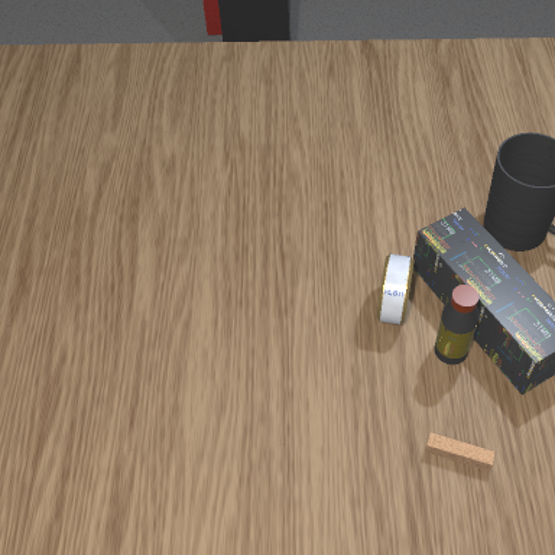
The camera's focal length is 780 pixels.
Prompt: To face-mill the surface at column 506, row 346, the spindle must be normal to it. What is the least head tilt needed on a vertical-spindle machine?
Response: About 90 degrees

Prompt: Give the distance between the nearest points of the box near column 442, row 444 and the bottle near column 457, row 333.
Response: About 10.4cm

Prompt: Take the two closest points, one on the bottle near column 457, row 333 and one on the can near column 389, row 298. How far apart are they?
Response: About 4.2cm

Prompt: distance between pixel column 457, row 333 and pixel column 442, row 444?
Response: About 12.7cm

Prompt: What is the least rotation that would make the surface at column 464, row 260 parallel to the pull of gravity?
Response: About 90 degrees

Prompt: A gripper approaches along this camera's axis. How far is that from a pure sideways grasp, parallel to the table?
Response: About 54 degrees

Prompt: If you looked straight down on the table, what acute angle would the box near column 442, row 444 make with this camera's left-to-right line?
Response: About 20 degrees

